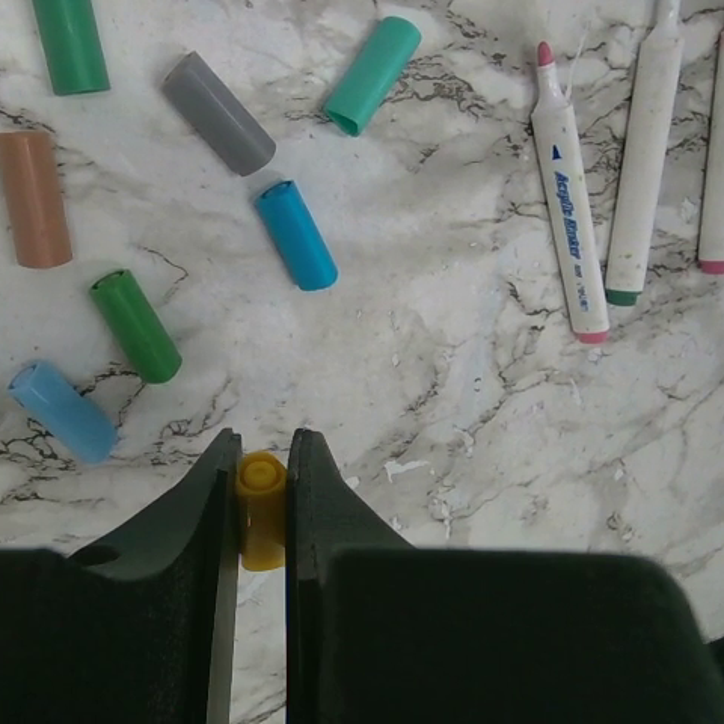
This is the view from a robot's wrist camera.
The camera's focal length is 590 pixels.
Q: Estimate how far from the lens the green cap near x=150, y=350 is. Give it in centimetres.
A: 16.0 cm.
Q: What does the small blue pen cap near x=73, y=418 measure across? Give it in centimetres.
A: 1.2 cm.
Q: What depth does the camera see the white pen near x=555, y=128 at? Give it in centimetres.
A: 19.0 cm.
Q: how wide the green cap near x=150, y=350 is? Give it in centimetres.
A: 1.3 cm.
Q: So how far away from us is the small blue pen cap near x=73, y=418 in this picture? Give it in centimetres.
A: 15.9 cm.
